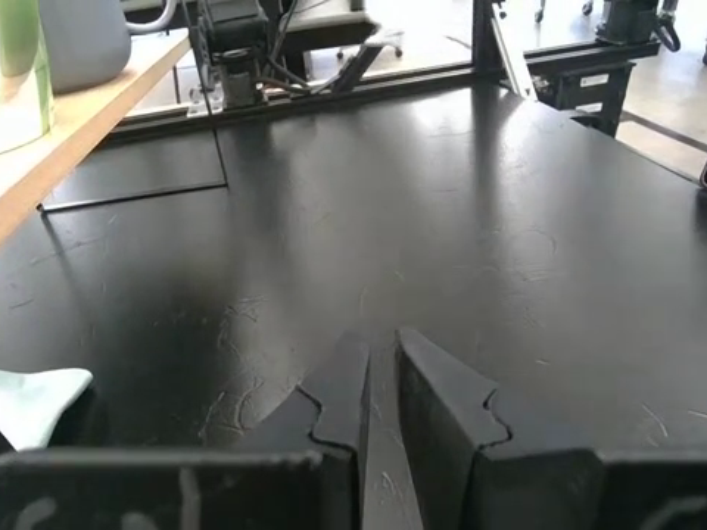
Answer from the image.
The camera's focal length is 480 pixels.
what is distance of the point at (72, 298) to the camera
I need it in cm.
Around 34.6 centimeters.
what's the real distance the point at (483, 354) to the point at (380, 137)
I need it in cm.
Around 35.3 centimeters.
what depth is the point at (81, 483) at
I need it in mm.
Around 35 millimeters.
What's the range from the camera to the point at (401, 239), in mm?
Around 369 millimeters.
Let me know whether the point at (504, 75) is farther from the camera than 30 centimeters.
Yes.
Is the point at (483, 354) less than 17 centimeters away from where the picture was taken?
No.
